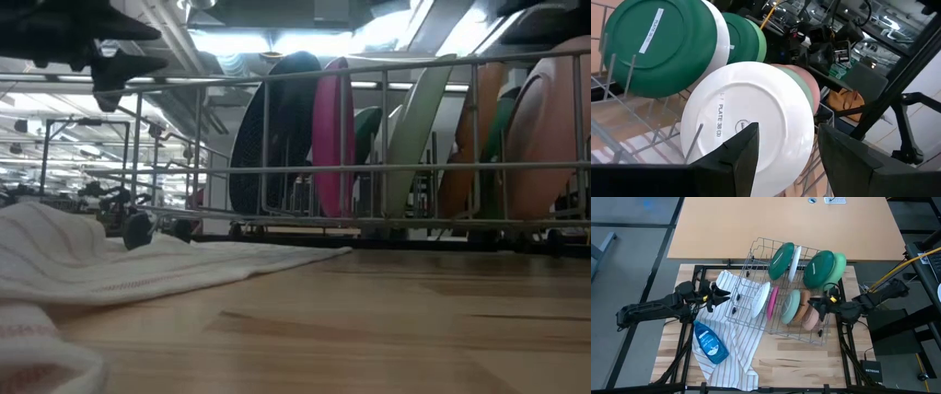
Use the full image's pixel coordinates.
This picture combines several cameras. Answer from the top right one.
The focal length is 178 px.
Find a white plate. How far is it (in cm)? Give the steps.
Pixel: (750, 115)
Endpoints: (682, 118), (813, 137)
Apparent span = √((813 − 682)² + (137 − 118)²) = 132 px
True span ≈ 21.0 cm
Depth = focal length × true span / apparent span = 178 × 21.0 / 132 = 28.3 cm
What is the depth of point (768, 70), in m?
0.27
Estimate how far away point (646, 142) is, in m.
0.32
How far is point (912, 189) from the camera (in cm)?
4.2
